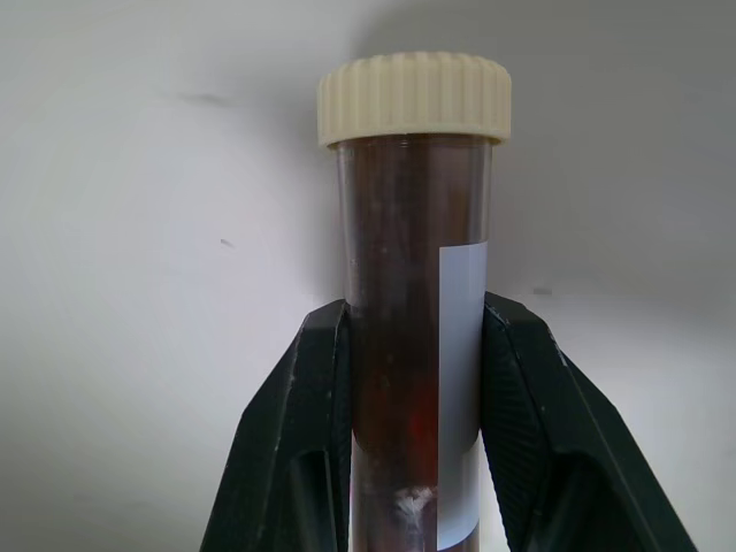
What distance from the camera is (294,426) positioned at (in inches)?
2.41

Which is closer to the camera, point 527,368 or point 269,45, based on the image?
point 527,368

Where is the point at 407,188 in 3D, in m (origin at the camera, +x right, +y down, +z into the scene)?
(0.007, -0.014, 0.070)

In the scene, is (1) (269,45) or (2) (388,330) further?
(1) (269,45)

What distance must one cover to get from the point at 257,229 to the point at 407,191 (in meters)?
0.049

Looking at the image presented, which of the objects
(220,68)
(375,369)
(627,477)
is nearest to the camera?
(627,477)

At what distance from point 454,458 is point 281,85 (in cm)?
8.4

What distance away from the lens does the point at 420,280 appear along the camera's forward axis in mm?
72

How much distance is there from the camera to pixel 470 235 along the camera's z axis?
0.244 feet

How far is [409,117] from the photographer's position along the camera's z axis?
6.8cm

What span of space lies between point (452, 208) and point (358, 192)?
0.015 meters

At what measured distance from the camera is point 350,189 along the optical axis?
0.249 ft

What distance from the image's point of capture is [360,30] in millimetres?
94

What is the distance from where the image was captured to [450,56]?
0.221 ft

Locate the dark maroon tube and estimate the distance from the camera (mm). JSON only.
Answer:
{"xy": [409, 206], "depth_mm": 71}

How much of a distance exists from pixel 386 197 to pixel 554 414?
40 mm

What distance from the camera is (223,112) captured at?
102 mm

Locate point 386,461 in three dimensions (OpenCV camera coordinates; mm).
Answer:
(4, 33, 80)
